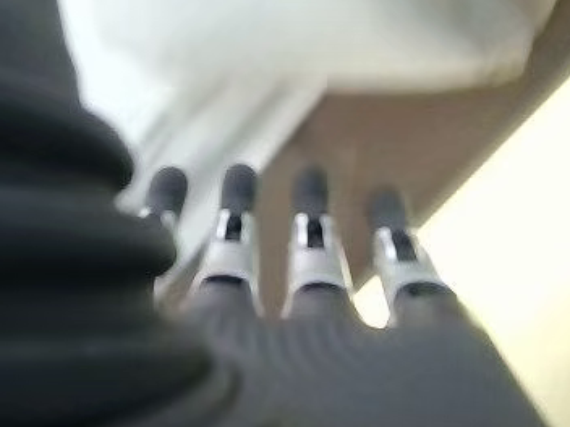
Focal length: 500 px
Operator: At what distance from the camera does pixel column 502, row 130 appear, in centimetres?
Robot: 46.9 cm.
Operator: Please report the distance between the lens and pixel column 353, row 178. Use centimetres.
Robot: 50.2 cm.
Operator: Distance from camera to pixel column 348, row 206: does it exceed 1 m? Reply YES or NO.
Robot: NO.
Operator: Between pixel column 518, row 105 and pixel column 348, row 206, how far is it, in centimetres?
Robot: 17.4 cm.
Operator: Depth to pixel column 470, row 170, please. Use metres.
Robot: 0.476 m.
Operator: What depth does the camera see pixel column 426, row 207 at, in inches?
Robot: 18.8 in.
